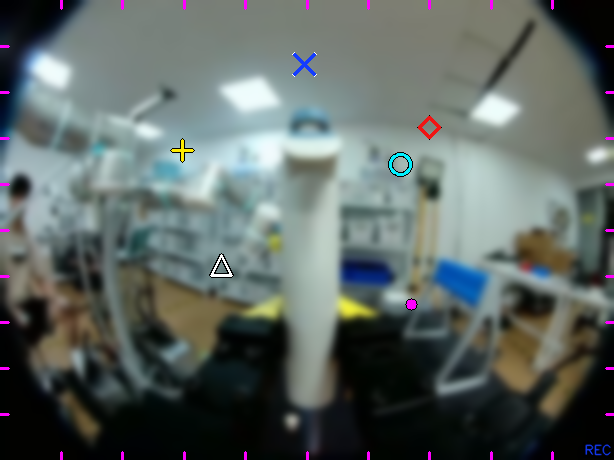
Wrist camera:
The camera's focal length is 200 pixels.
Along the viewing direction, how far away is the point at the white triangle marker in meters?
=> Approximately 2.41 m
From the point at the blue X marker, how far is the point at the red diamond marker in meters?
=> Approximately 1.95 m
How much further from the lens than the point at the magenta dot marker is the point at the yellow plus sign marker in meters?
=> Approximately 2.67 m
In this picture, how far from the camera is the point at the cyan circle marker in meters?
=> Approximately 2.49 m
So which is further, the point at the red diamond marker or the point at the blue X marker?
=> The point at the red diamond marker
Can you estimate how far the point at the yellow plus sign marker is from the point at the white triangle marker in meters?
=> Approximately 2.72 m
